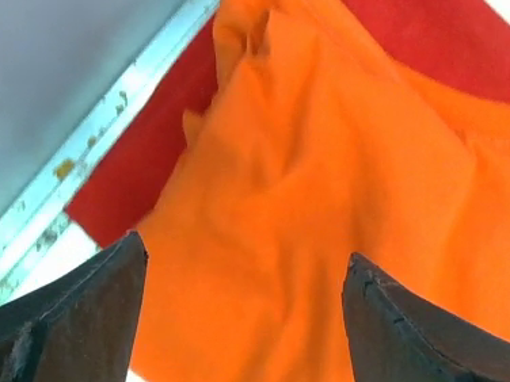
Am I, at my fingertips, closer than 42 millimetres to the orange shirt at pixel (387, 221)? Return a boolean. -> False
